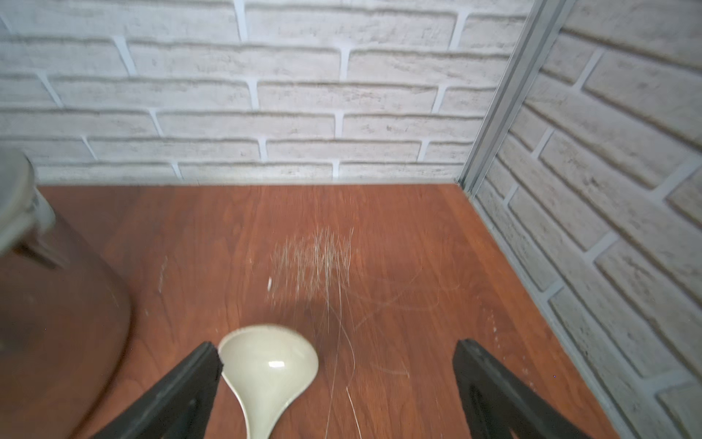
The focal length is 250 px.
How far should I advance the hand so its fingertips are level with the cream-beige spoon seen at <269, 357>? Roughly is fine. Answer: about 9 centimeters
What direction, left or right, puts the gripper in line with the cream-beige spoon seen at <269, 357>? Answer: left
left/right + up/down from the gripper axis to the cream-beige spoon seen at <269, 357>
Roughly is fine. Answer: 7 centimeters to the left, 13 centimeters down
